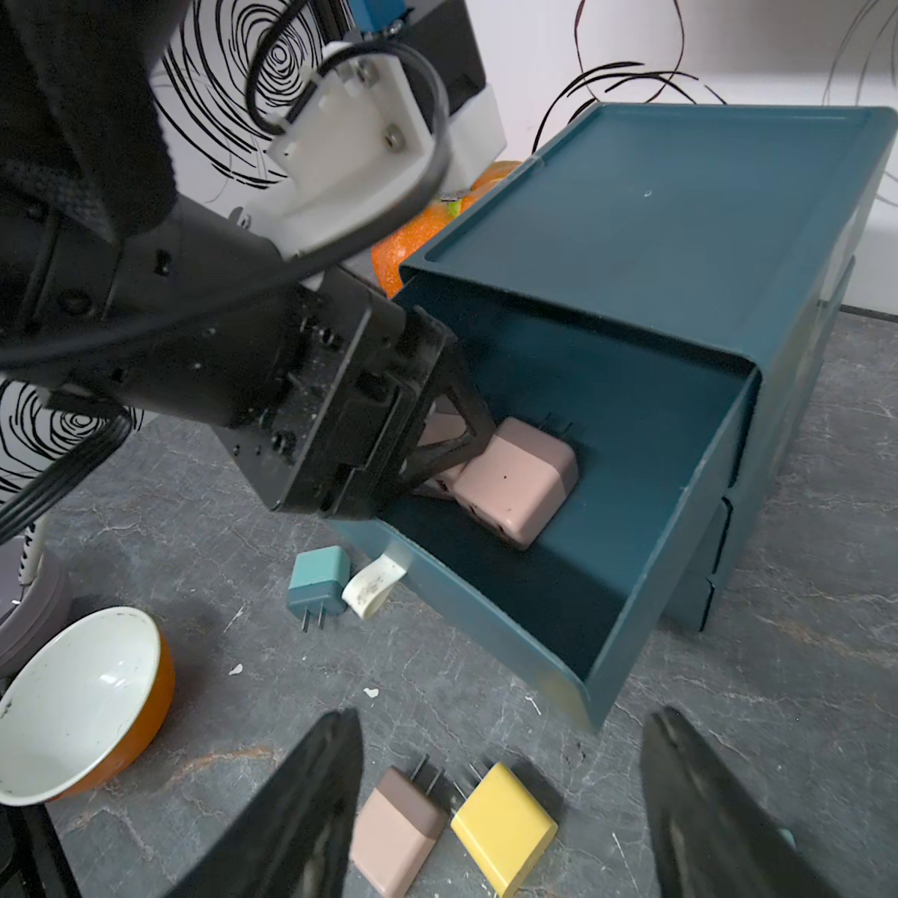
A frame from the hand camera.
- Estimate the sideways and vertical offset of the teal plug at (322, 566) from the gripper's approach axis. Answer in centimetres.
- 14.4 centimetres to the left, 17.2 centimetres down
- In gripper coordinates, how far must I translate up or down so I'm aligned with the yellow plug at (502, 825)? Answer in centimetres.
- 20.4 centimetres down
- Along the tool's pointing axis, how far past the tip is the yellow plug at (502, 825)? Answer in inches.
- 3.8 inches
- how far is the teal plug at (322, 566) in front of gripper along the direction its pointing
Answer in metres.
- 0.257 metres
